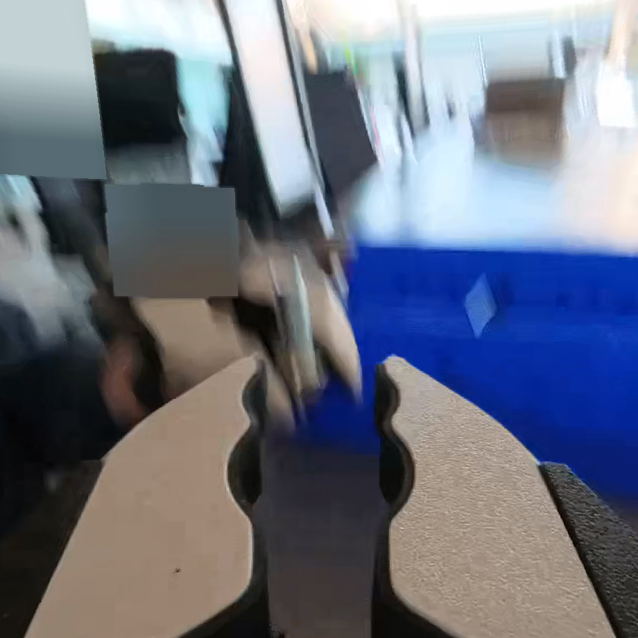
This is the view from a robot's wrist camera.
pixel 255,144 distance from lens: 64.4 centimetres
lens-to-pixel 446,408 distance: 10.5 centimetres
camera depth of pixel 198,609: 6.4 centimetres
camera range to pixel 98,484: 8.5 centimetres
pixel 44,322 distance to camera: 40.2 centimetres
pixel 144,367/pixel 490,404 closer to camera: Pixel 144,367
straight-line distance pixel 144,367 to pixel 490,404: 18.5 centimetres
